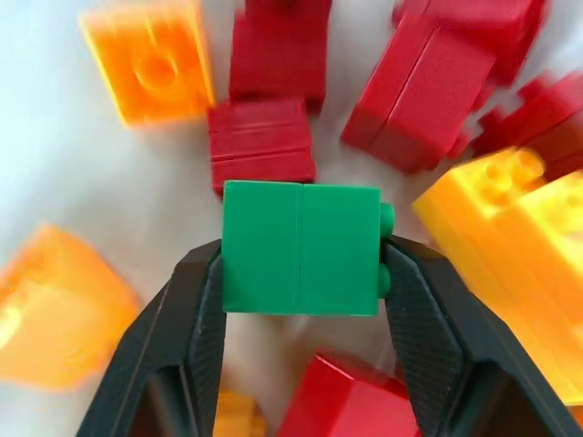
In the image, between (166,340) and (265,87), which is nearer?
(166,340)

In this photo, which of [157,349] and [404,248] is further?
[404,248]

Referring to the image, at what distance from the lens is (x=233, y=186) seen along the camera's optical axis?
0.091 m

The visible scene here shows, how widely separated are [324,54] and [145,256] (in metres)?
0.091

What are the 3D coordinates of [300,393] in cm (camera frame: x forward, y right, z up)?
(10.5, 0.4, -5.2)

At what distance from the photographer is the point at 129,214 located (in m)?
0.125

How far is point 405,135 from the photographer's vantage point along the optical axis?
0.106 metres

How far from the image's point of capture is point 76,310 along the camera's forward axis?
9.6 centimetres

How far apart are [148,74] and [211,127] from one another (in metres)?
0.025

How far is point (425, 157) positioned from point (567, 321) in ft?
0.183

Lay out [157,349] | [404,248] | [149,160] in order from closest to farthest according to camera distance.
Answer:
1. [157,349]
2. [404,248]
3. [149,160]

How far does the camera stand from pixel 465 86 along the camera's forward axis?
0.346 feet

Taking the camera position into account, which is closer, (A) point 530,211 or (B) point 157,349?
(B) point 157,349

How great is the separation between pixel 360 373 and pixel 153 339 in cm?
6.2

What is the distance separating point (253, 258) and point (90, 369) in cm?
6.1

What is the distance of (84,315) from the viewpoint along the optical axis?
0.097m

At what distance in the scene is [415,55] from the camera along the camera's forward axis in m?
0.106

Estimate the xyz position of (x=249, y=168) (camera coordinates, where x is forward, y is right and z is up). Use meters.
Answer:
(0.109, -0.011, 0.015)

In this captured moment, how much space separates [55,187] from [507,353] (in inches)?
5.51

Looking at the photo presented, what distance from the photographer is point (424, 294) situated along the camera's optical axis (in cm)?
7.0

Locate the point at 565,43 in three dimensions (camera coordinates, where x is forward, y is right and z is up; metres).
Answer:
(0.129, 0.101, 0.064)

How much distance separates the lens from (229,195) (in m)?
0.090

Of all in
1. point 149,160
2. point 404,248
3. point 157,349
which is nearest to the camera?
point 157,349
